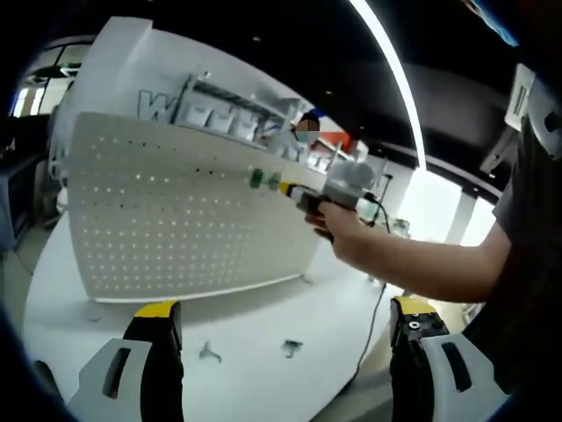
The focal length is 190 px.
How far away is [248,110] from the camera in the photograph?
2.620 m

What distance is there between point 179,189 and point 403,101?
3.353 m

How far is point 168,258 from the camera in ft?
1.039

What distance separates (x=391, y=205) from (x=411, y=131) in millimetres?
2236

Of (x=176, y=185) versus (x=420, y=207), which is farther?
(x=420, y=207)

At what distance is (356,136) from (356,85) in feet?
7.401

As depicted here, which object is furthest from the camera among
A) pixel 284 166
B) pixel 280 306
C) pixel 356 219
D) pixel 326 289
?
pixel 326 289

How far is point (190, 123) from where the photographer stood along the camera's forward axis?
5.684 feet

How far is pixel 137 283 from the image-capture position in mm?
282

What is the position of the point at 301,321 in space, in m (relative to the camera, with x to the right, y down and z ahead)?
(0.050, 0.290, 0.450)

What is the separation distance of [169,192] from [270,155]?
215 millimetres

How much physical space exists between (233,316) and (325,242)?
33.47 inches

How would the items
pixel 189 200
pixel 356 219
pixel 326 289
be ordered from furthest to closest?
pixel 326 289
pixel 189 200
pixel 356 219

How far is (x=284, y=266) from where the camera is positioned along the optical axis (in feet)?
1.918

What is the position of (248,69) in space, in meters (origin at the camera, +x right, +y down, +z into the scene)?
(-0.549, -2.322, 2.273)

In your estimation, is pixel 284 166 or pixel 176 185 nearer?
pixel 176 185

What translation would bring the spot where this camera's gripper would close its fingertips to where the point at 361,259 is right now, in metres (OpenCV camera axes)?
(0.109, 0.011, 0.111)

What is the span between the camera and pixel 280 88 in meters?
2.773

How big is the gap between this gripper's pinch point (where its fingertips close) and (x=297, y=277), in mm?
574

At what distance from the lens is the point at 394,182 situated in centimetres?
460.8

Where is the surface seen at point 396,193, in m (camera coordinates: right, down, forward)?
(3.170, -0.589, 4.530)

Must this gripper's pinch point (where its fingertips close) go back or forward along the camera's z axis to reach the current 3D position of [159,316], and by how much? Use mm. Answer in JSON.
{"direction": "back", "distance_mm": 55}

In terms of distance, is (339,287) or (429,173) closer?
(339,287)

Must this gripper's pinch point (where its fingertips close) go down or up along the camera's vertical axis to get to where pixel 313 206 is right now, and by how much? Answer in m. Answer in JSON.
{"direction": "up", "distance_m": 0.065}

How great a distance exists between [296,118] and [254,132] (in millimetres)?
750

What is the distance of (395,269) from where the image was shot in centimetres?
20.5

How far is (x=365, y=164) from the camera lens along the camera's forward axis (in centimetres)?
24.9
